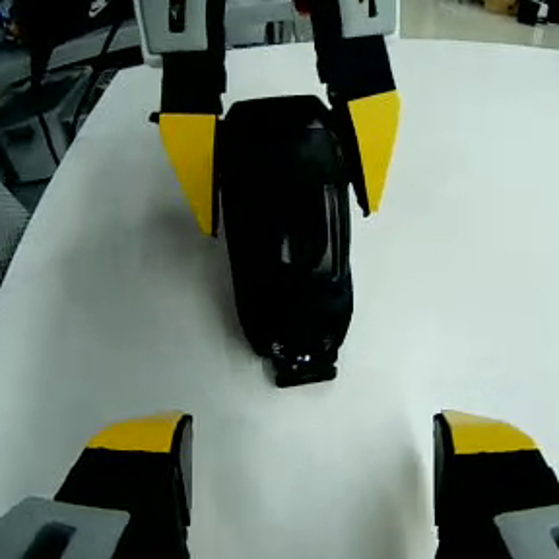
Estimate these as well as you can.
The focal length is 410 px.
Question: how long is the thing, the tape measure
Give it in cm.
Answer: Taking its longest dimension, the tape measure measures about 10.8 centimeters.

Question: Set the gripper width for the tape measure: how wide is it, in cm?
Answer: The tape measure is approximately 4.1 centimeters in width.

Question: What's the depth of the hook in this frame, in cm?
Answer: From the viewpoint of this photo, the hook is 14.7 centimeters away.

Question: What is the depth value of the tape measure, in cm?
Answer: The distance from the camera to the tape measure is 13.0 centimeters.

